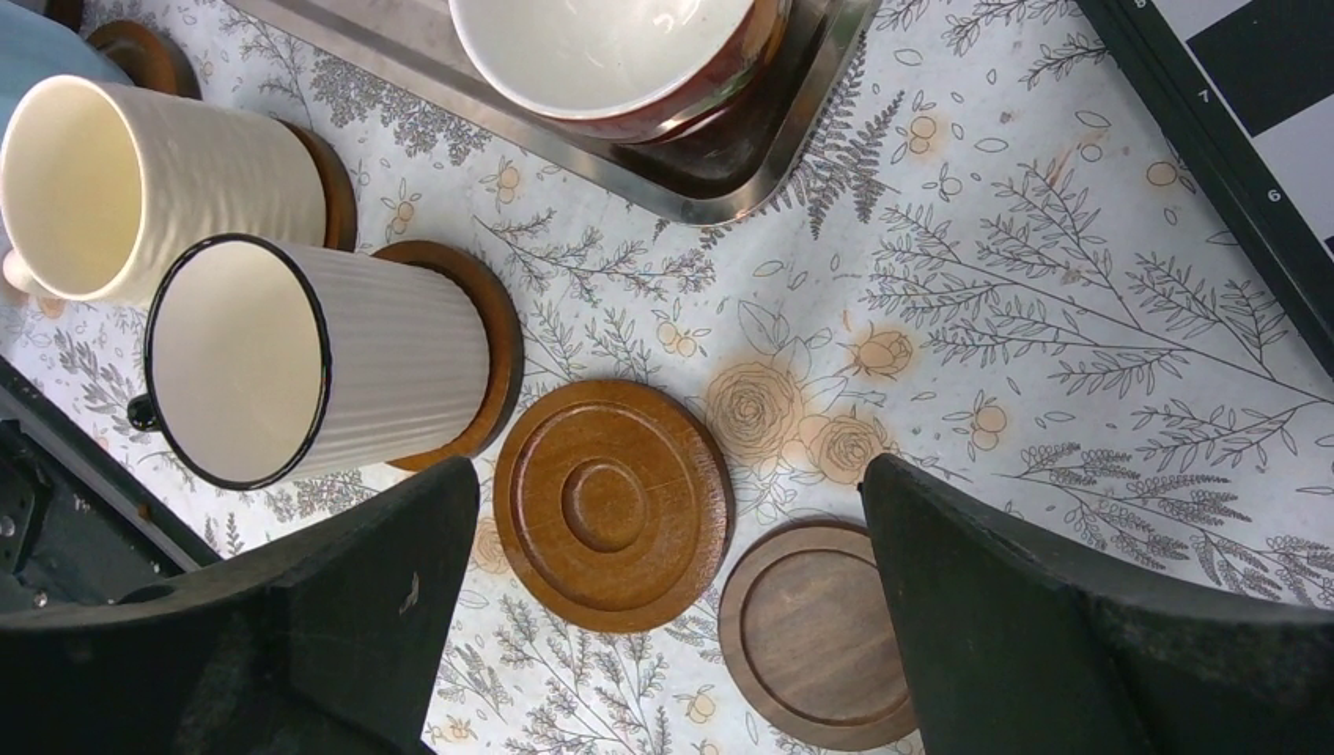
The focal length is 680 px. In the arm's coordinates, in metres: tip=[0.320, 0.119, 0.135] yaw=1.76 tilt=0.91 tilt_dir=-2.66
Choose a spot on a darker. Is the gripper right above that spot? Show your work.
Darker: at (818, 629)
Where the gripper would land: (789, 424)
Error right in the picture ≈ 0.011 m
Error up in the picture ≈ -0.080 m
Picture right, in the arm's axes = (cos(yaw), sin(yaw)) = (cos(1.76), sin(1.76)) = (-0.188, 0.982)
Picture up, in the arm's axes = (-sin(yaw), cos(yaw)) = (-0.982, -0.188)
Move = error right × picture right + error up × picture up = 0.011 × (-0.188, 0.982) + (-0.080) × (-0.982, -0.188) = (0.076, 0.026) m
Goal = tip + move = (0.320, 0.119) + (0.076, 0.026) = (0.396, 0.145) m
Length of the move = √(0.076² + 0.026²) = 0.080 m
Lined up (within 0.02 m)? 0.080 ≥ 0.02, so no
